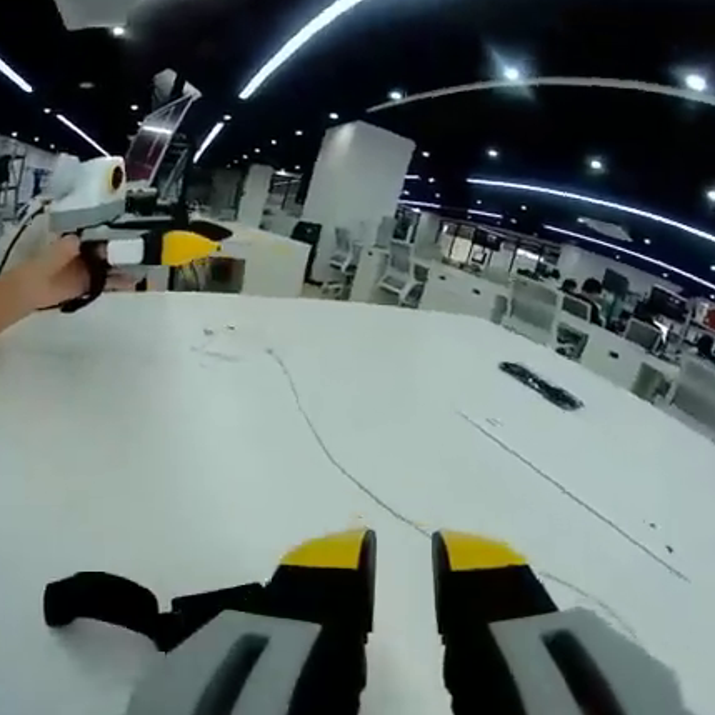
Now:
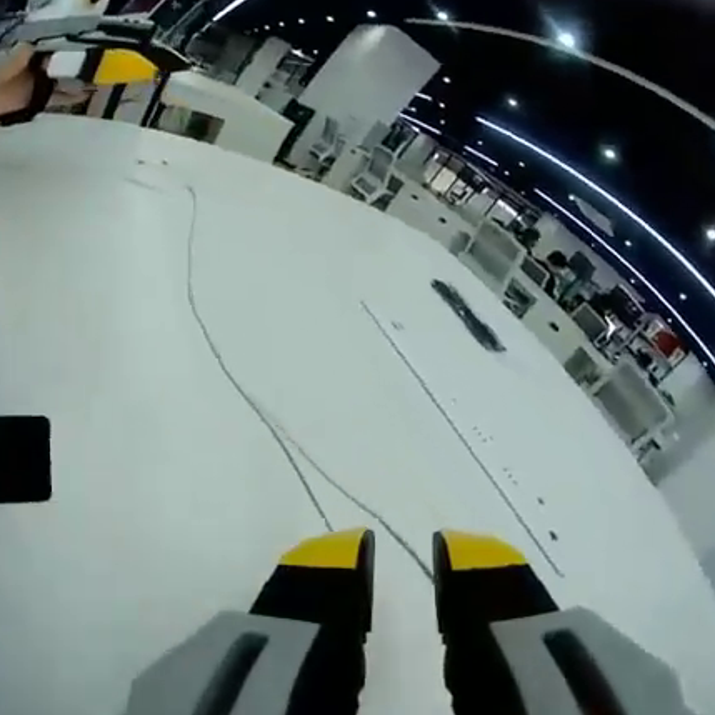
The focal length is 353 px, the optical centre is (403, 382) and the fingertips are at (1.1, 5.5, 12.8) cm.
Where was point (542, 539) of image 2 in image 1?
[660, 553]
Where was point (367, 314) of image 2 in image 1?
[465, 420]
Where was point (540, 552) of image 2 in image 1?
[661, 564]
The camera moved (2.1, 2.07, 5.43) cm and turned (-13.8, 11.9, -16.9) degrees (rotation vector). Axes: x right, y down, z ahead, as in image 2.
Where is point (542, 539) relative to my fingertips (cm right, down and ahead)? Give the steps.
Same point in image 1: (660, 553)
Lens distortion: too large to triangulate
Estimated depth ≈ 24.1 cm
Right of the camera ≈ 10.9 cm
Down from the camera ≈ 12.2 cm
Offset = (right, down, depth) − fingertips = (10.9, 12.2, 24.1) − (1.1, 5.5, 12.8) = (9.8, 6.7, 11.3) cm
Would the fingertips close on that exact spot? no
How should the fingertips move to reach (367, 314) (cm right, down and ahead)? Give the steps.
Same point in image 1: (465, 420)
Lens distortion: too large to triangulate
Estimated depth ≈ 33.1 cm
Right of the camera ≈ -3.4 cm
Down from the camera ≈ -6.6 cm
Offset = (right, down, depth) − fingertips = (-3.4, -6.6, 33.1) − (1.1, 5.5, 12.8) = (-4.5, -12.1, 20.3) cm
Would the fingertips close on that exact spot? no
